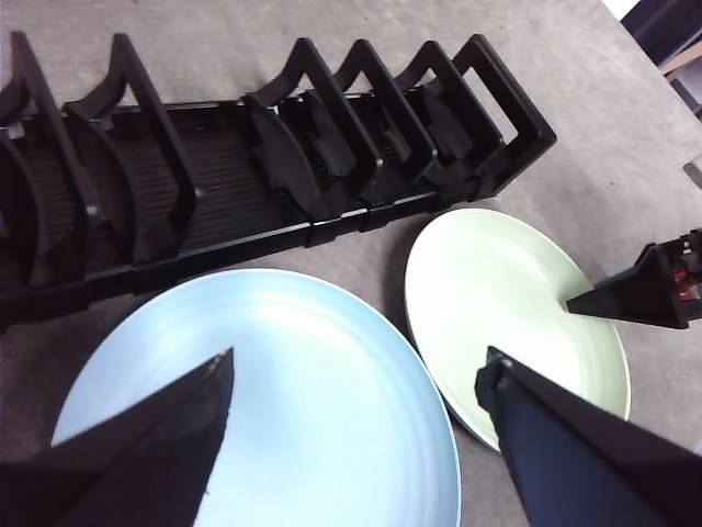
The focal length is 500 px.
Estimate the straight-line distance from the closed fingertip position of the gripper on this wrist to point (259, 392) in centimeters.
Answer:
16.4

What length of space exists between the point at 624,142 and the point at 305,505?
1.987ft

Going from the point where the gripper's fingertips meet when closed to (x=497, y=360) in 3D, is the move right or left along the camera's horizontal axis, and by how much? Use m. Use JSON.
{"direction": "right", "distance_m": 0.034}

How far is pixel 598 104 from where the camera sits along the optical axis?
66.7 centimetres

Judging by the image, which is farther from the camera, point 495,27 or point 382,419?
point 495,27

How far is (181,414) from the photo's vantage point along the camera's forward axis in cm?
9.8

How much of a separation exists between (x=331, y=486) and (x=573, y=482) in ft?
0.68

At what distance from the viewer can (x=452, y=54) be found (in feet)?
1.83

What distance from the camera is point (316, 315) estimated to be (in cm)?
31.0

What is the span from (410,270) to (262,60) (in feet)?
0.71

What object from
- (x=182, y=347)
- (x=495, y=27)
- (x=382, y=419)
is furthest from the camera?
(x=495, y=27)

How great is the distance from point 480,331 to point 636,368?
0.17 m

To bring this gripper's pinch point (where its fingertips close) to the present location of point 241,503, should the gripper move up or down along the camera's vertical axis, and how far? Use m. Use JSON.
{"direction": "down", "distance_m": 0.092}

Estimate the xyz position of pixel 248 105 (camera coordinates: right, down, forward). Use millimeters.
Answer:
(-79, -112, 354)

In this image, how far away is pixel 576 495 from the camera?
8.8 centimetres

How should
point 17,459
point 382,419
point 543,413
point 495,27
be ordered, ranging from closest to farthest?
point 543,413 < point 17,459 < point 382,419 < point 495,27

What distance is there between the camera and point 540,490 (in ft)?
0.33

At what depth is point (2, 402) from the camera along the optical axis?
0.23 m

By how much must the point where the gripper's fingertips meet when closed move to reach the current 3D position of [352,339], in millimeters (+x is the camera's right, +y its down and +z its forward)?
(-4, 21, 182)

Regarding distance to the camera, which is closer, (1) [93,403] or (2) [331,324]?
(1) [93,403]

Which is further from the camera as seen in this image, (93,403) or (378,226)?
(378,226)

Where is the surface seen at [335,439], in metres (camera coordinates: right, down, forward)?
(-0.014, 0.100, 0.286)

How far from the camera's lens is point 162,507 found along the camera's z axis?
0.305ft

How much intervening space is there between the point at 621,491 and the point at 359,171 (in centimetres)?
25.5

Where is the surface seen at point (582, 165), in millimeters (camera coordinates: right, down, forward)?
(255, -113, 571)

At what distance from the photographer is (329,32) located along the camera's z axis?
476 mm

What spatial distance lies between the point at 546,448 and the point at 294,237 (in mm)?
251
